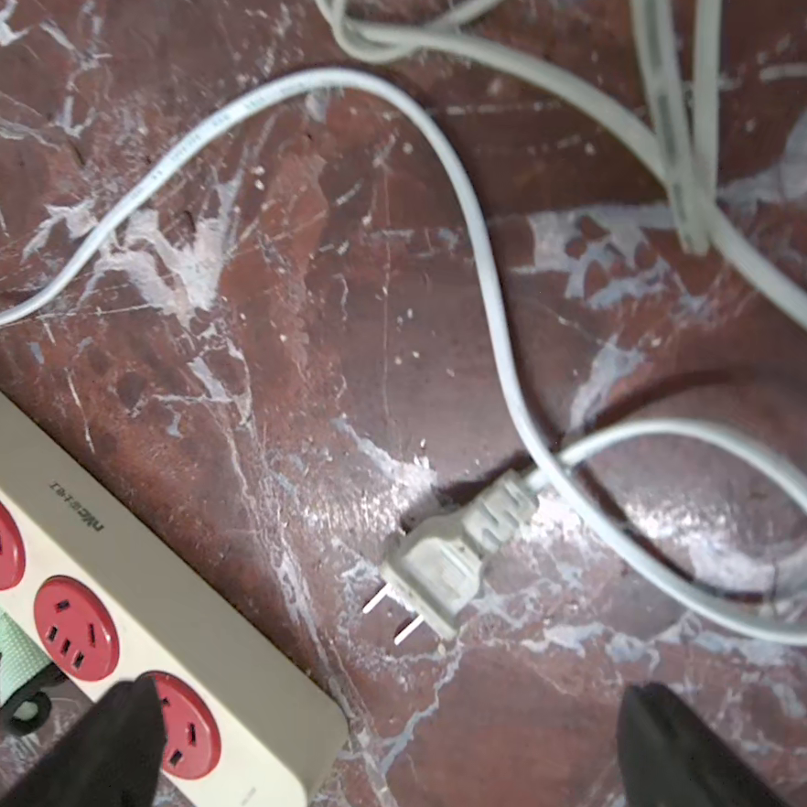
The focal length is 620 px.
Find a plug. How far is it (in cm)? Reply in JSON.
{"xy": [432, 569], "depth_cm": 16.7}
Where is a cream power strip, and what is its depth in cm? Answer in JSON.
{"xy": [66, 558], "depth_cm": 20.3}
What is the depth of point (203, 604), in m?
0.214
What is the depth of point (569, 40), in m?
0.139
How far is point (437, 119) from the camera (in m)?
0.154
